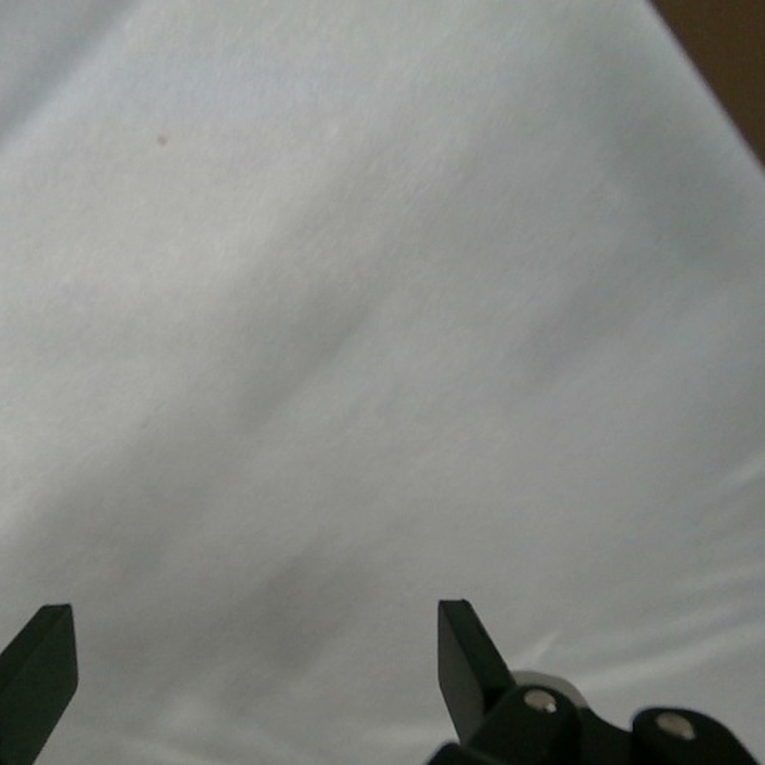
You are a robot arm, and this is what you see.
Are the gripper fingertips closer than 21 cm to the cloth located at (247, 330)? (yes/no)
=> yes
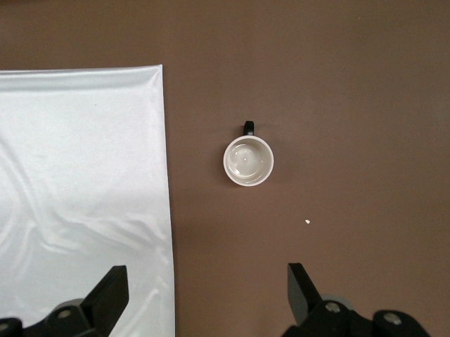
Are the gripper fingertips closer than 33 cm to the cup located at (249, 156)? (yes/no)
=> no
